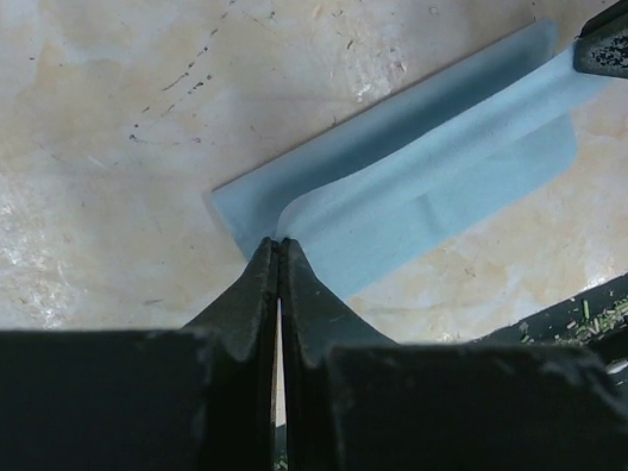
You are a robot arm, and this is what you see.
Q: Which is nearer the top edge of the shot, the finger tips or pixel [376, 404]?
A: the finger tips
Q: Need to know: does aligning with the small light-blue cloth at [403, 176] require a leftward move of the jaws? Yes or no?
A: no
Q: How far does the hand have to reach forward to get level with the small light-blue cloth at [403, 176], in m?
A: roughly 0.031 m
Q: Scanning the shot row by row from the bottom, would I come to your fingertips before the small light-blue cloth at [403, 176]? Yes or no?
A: yes
